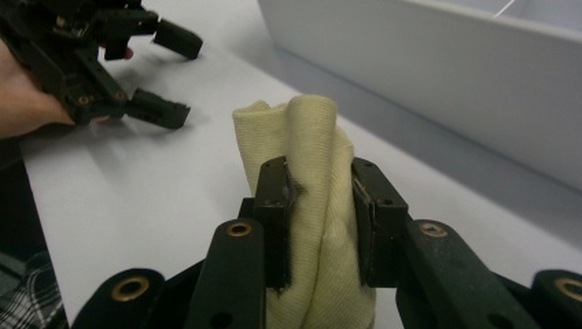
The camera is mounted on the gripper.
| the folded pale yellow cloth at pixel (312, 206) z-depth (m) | 0.085 |
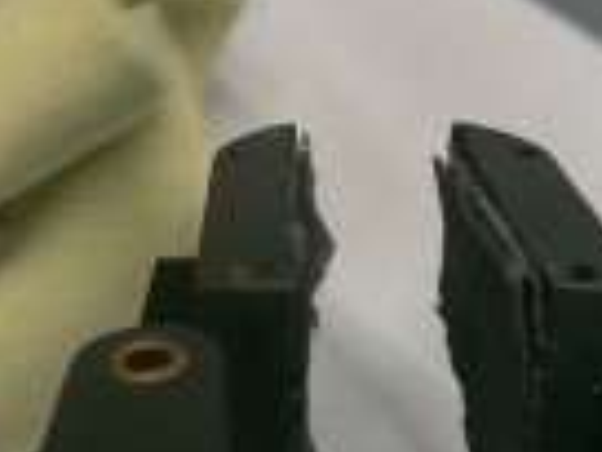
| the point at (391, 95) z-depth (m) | 0.154 |
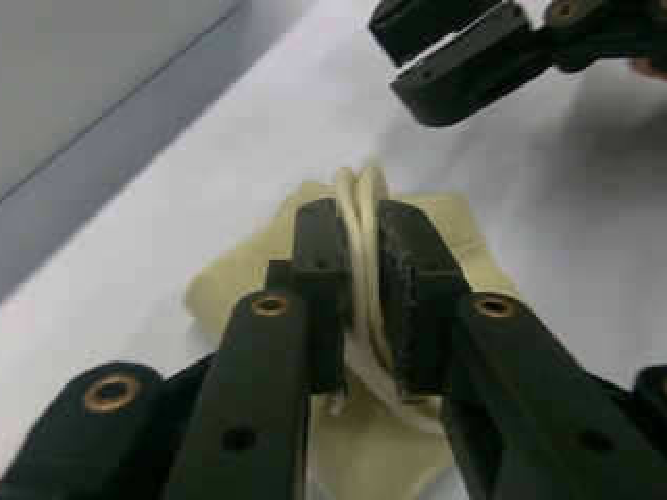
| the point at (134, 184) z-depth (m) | 0.164 |
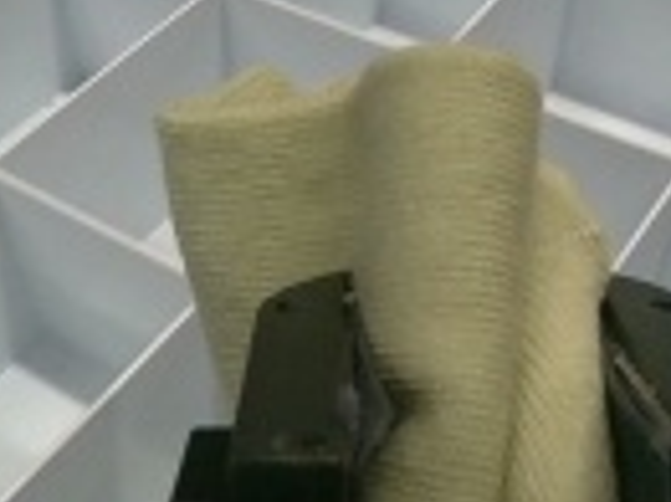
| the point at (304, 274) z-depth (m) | 0.128 |
